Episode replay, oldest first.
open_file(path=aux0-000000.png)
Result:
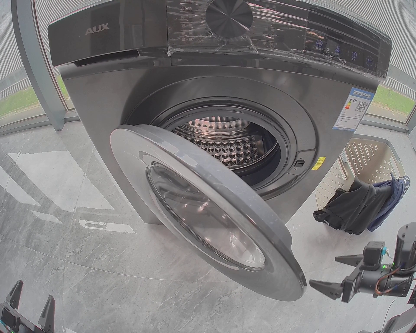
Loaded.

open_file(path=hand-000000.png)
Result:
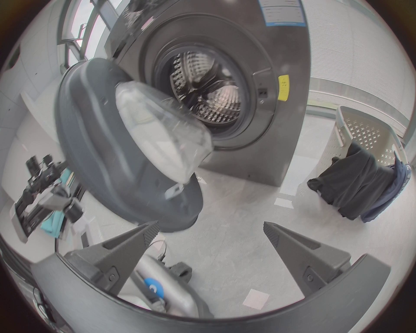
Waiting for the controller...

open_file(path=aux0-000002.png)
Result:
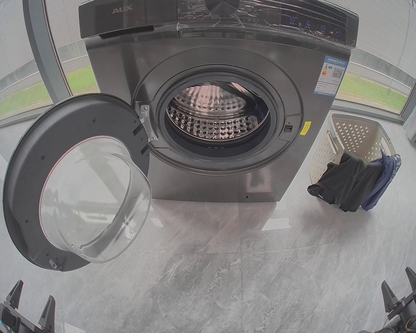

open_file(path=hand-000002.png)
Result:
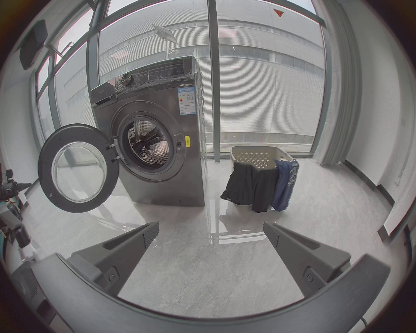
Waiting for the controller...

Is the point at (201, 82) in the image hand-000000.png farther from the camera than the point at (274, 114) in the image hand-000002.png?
No.
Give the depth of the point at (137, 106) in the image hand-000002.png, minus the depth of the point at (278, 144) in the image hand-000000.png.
12 cm.
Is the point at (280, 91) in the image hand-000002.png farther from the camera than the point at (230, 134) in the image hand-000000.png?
Yes.
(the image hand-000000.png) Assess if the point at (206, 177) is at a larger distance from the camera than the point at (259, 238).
Yes.
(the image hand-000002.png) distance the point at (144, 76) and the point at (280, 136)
150 cm.
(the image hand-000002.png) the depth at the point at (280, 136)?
127 cm.
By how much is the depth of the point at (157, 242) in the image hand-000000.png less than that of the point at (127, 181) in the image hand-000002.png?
9 cm.
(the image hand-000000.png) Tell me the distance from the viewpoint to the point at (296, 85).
15 cm.
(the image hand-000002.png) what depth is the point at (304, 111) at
107 cm.
